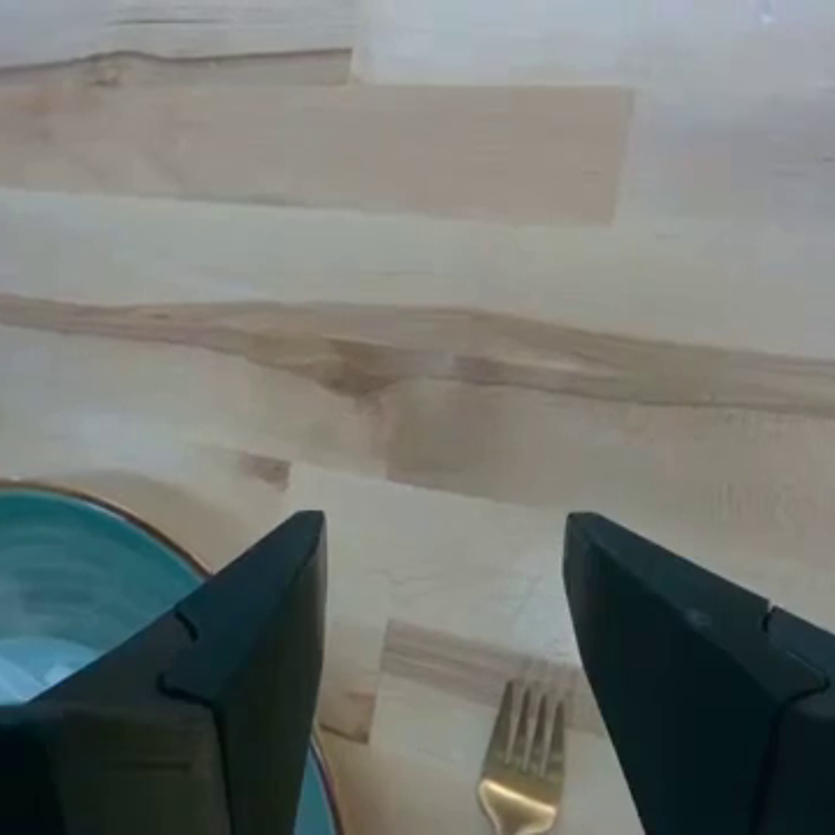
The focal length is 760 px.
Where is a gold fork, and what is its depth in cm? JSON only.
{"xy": [527, 741], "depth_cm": 23.0}
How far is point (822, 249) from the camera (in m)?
0.207
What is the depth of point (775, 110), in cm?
21.3
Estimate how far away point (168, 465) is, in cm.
27.9
